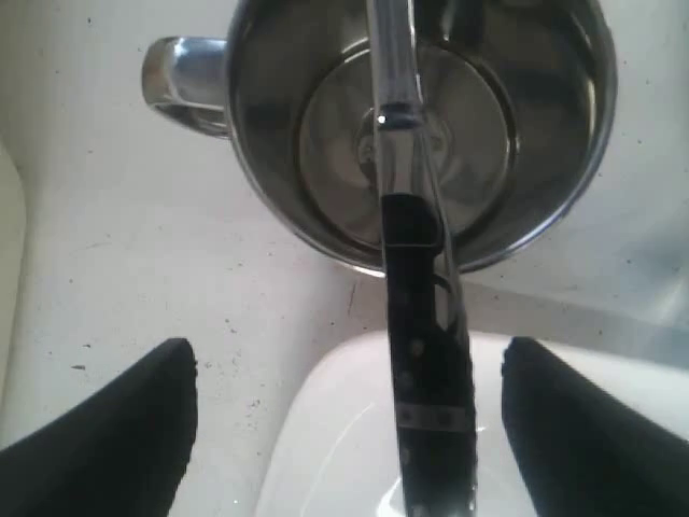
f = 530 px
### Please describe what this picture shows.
The picture shows a long, thin item that is partly black and partly transparent, positioned above a shiny metal cup and a white dish, with two dark gripper fingers in the foreground.

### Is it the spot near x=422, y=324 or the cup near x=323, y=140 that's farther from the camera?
cup

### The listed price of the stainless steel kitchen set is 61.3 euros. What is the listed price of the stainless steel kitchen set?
61.3 euros

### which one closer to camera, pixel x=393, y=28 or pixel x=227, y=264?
pixel x=393, y=28

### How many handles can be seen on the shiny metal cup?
One handle

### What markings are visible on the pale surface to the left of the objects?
The pale surface is scattered with small dark specks and scratches.

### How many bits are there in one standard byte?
Eight bits

